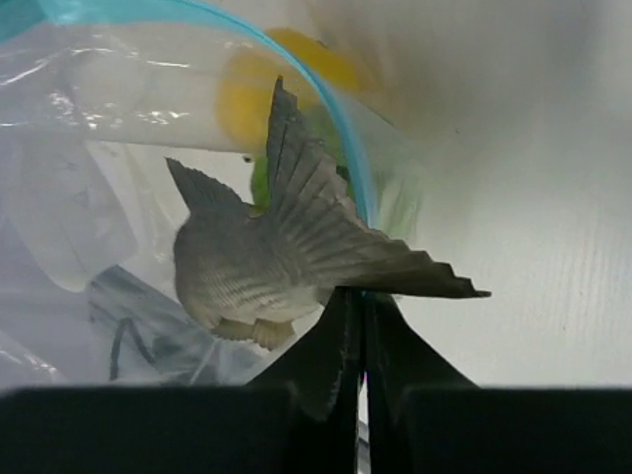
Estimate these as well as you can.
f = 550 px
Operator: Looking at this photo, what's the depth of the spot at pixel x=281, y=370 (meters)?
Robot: 0.088 meters
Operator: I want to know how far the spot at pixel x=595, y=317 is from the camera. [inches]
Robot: 9.6 inches
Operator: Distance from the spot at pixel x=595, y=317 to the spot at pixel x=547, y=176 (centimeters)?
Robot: 6.9 centimeters
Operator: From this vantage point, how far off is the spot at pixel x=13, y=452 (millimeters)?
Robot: 34 millimeters
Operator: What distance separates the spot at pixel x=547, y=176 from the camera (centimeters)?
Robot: 24.4 centimeters
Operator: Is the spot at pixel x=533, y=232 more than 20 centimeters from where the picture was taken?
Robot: Yes
